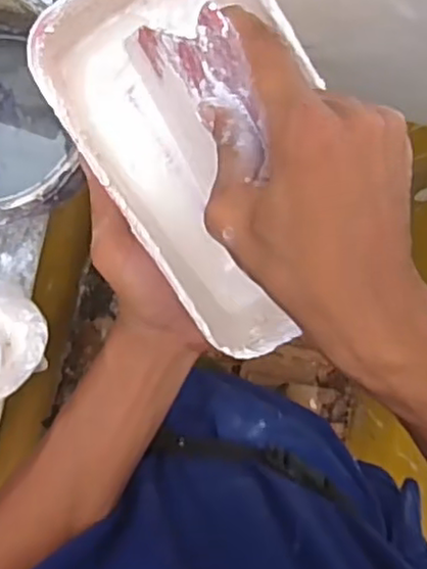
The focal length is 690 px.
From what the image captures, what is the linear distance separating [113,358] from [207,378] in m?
0.24

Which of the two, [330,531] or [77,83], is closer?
[77,83]

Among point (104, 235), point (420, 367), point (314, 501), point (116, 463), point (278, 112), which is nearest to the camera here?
point (278, 112)

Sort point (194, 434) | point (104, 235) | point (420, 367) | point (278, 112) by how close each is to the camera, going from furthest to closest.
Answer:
point (194, 434) → point (104, 235) → point (420, 367) → point (278, 112)

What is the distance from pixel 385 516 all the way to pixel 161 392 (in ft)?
0.93

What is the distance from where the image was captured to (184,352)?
0.41m

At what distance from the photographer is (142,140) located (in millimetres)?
380

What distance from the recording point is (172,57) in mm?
321

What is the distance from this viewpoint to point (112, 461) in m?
0.41

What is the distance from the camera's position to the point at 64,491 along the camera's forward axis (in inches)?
15.57

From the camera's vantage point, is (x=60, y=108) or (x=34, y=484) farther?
(x=34, y=484)

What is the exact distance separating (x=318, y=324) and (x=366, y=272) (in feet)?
0.09

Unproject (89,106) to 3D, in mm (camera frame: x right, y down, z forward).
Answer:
(-67, -96, 369)

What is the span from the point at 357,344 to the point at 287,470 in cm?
27.9

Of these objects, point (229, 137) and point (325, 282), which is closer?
point (325, 282)

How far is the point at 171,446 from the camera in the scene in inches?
21.53

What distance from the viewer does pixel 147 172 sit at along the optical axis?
0.38 m

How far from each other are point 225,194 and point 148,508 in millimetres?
250

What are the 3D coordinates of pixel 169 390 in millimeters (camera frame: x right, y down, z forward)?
(-27, 63, 414)

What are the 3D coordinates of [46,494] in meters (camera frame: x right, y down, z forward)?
(-0.095, 0.119, 0.393)

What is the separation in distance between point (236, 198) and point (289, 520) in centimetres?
24.9

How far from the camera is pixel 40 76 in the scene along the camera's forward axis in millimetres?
302

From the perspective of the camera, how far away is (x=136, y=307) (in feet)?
1.26
